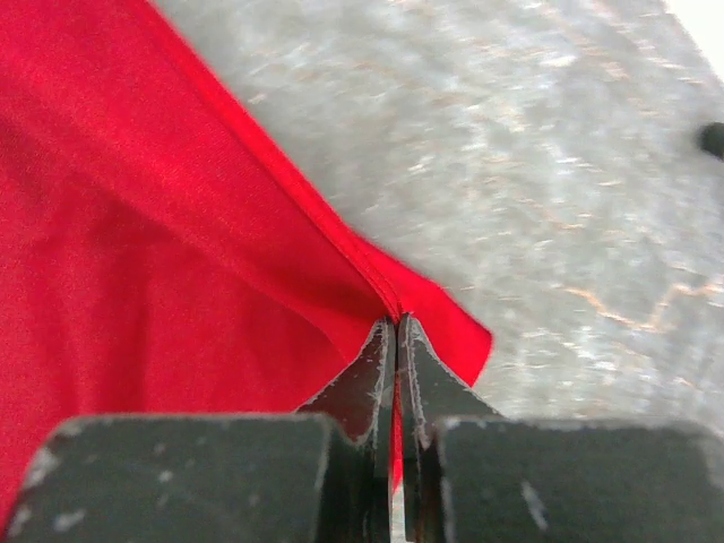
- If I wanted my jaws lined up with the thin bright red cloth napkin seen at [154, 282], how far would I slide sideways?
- Roughly 0.084 m left for the thin bright red cloth napkin seen at [154, 282].
